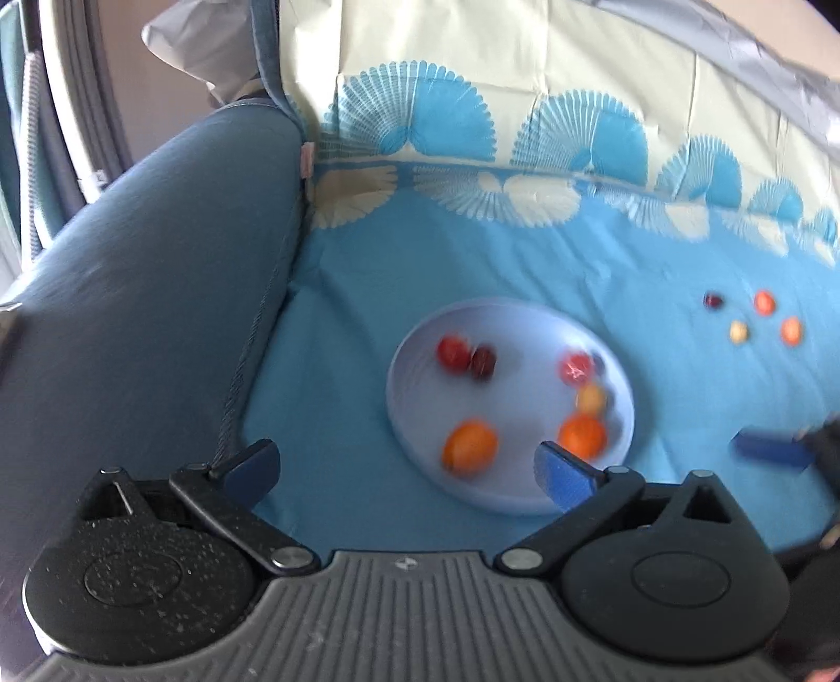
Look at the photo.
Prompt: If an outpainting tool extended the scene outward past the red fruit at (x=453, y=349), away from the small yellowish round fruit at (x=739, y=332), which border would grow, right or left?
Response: Left

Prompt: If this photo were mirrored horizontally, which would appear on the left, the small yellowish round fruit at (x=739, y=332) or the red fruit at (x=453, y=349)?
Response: The small yellowish round fruit

